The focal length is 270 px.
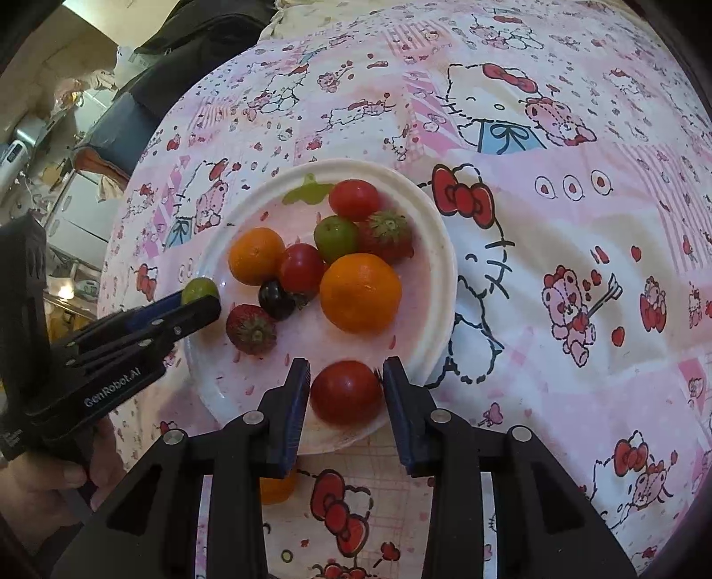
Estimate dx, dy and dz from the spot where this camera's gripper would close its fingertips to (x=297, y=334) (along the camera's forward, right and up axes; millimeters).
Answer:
(51, -33, 11)

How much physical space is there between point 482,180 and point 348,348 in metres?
0.13

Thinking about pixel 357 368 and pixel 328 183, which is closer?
pixel 357 368

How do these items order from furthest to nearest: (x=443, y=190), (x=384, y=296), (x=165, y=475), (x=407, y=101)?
(x=407, y=101) → (x=443, y=190) → (x=384, y=296) → (x=165, y=475)

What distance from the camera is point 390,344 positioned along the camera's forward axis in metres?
0.15

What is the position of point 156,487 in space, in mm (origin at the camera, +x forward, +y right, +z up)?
(46, -49, -50)

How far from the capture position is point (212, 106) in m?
0.34

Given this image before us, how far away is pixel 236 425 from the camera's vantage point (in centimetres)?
7.1

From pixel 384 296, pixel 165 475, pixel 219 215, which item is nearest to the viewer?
pixel 165 475

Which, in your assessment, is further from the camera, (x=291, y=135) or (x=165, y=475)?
(x=291, y=135)

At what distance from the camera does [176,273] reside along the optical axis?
9.70 inches

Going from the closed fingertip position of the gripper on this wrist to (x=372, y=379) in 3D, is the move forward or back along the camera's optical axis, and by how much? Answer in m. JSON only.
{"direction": "back", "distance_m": 0.018}

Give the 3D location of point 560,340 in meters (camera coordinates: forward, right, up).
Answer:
(0.108, 0.111, -0.023)

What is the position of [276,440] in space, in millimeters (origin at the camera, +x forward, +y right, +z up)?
(69, -19, -41)

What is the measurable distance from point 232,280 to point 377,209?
13.0cm

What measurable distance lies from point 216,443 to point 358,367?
0.214ft

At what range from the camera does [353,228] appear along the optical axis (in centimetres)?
16.4

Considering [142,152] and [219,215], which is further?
[142,152]

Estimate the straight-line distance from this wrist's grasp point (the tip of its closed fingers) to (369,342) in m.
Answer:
0.03

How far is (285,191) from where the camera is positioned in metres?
0.21

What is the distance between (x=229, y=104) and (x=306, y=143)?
0.25 m

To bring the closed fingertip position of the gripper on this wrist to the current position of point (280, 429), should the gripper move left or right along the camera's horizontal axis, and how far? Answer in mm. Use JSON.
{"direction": "left", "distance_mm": 20}

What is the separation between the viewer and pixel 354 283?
133mm

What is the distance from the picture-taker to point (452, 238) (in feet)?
0.49

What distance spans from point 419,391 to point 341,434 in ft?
0.18

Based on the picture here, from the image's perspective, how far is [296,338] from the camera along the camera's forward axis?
0.591 ft

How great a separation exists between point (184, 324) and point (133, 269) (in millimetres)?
218
